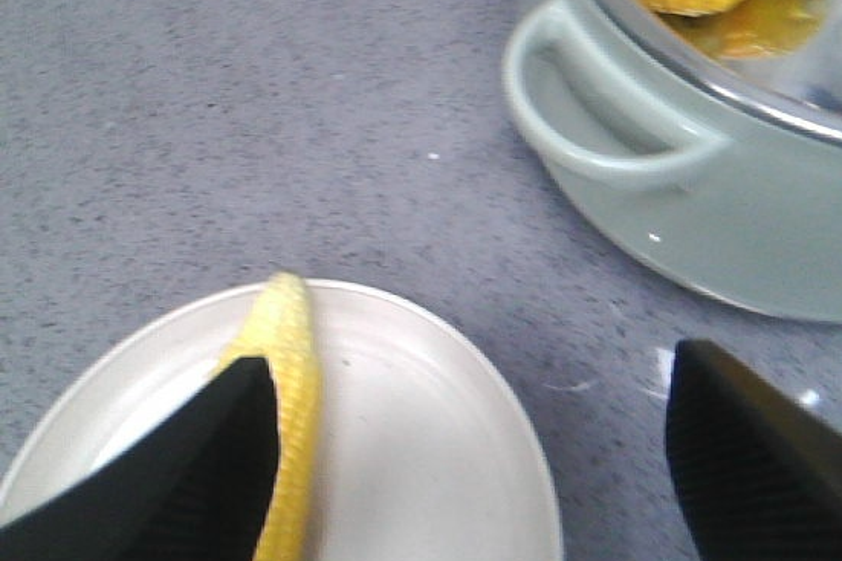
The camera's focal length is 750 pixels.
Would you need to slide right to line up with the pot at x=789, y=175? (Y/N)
Y.

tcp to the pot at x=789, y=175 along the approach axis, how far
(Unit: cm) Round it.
10 centimetres.

